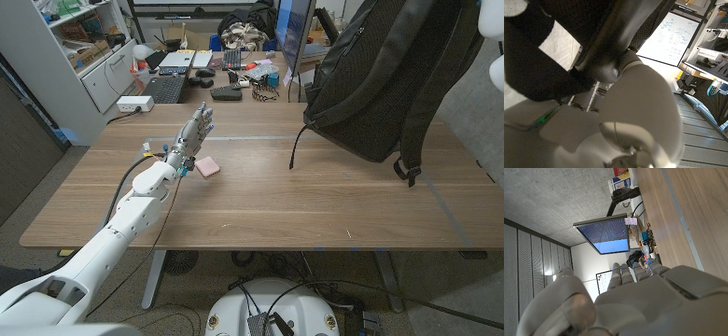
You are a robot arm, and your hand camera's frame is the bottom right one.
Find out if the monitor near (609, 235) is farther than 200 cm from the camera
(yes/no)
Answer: No.
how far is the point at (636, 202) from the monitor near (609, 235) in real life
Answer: Looks like 41.9 cm.
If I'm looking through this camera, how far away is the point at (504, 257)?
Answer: 113.2 cm, roughly.
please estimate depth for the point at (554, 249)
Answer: The camera is 199.3 cm from the point at (554, 249).
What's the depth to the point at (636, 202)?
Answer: The camera is 101.7 cm from the point at (636, 202).
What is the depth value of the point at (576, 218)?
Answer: The camera is 165.1 cm from the point at (576, 218).
